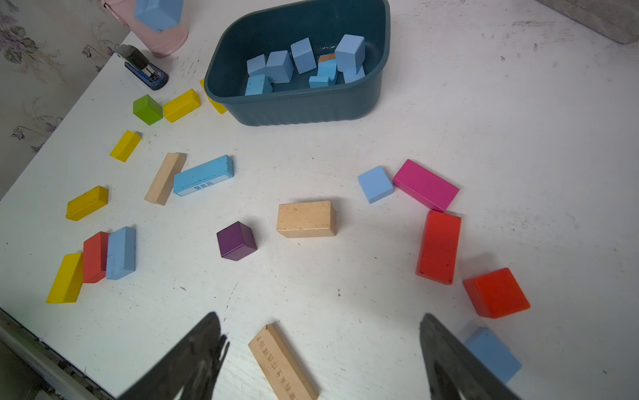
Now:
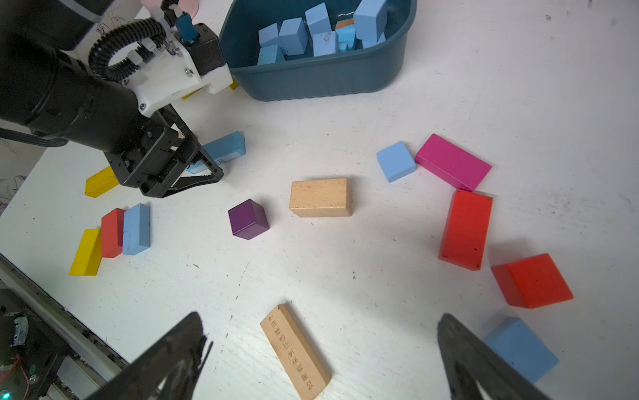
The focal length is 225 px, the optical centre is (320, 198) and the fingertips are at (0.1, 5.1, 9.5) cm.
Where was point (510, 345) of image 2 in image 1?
[480, 352]
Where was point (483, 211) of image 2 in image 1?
[453, 229]
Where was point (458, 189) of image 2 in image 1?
[431, 210]
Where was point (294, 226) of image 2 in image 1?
[281, 246]
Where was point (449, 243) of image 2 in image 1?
[425, 260]
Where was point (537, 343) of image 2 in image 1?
[503, 350]
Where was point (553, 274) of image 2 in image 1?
[513, 286]
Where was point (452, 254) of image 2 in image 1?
[427, 270]
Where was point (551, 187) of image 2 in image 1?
[510, 206]
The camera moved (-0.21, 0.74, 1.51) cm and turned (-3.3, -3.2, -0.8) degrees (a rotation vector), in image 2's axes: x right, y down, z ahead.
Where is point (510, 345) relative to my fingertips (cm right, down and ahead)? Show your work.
Match in image 1: (480, 352)
Lens distortion: small
Without the rotation = (480, 352) rotated by (3.3, 3.2, 0.8) degrees = (491, 342)
Disparity in x = 491 - 510 = -19 px
Pixels from centre = 491 - 320 = 171 px
Depth = (focal length · move right - pixels from centre · move ahead) / disparity = (225 · (-0.21) - 171 · 1.51) / (-19) = (-47.25 - 258.21) / (-19) = -305.46 / (-19) = 16.1 cm
Right of the camera ≈ 13.7 cm
Down from the camera ≈ 9.8 cm
From the fingertips = (right, down, depth) - fingertips = (13.7, 9.8, 16.1) - (0.1, 5.1, 9.5) = (13.6, 4.7, 6.6) cm
Between the fingers? no
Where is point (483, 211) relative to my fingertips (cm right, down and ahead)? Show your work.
Match in image 1: (453, 229)
Lens distortion: small
Without the rotation = (453, 229) rotated by (3.3, 3.2, 0.8) degrees = (469, 219)
Disparity in x = 469 - 483 = -14 px
Pixels from centre = 469 - 320 = 149 px
Depth = (focal length · move right - pixels from centre · move ahead) / disparity = (225 · (-0.21) - 149 · 1.51) / (-14) = (-47.25 - 224.99) / (-14) = -272.24 / (-14) = 19.4 cm
Right of the camera = (x - centre x) · depth / focal length = (483 - 320) · 19.4 / 225 = 14.1 cm
Down from the camera = (y - centre y) · depth / focal length = (211 - 198) · 19.4 / 225 = 1.1 cm
From the fingertips = (right, down, depth) - fingertips = (14.1, 1.1, 19.4) - (0.1, 5.1, 9.5) = (14.0, -4.0, 9.9) cm
Between the fingers? no
